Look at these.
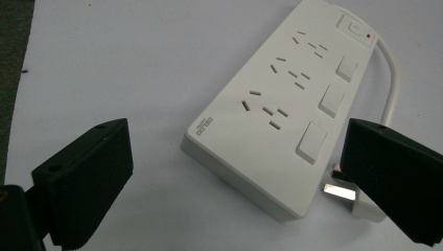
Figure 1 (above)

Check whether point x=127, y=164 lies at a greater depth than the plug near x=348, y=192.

No.

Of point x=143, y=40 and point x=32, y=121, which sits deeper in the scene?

Point x=143, y=40.

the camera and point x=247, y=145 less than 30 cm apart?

Yes.

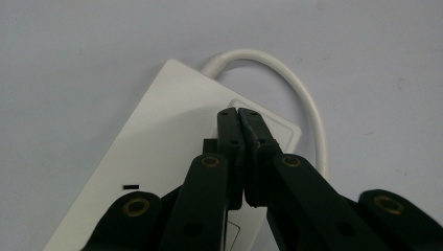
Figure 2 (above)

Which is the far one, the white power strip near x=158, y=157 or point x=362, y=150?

Point x=362, y=150.

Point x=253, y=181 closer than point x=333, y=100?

Yes.

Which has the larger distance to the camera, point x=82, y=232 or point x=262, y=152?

Point x=82, y=232.

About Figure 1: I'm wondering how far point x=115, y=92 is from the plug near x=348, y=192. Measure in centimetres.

17.9 cm.

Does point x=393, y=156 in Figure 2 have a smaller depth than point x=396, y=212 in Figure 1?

No.

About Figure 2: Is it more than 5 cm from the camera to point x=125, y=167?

Yes.

